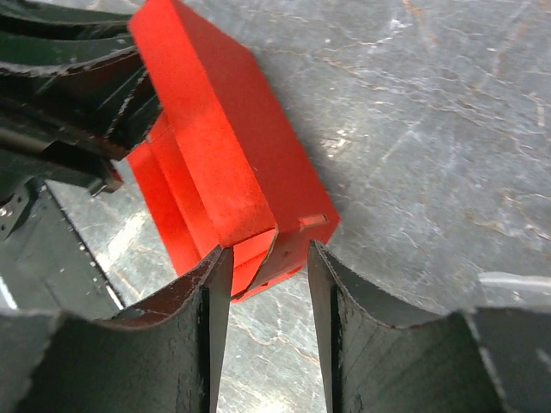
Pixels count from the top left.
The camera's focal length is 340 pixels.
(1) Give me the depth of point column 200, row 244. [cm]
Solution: 23.4 centimetres
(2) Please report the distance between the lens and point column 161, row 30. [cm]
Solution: 15.0 centimetres
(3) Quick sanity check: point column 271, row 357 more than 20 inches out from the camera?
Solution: No
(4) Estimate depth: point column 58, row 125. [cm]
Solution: 14.4 centimetres
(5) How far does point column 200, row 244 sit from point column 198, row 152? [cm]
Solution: 10.8 centimetres
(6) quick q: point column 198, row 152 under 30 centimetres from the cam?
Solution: Yes
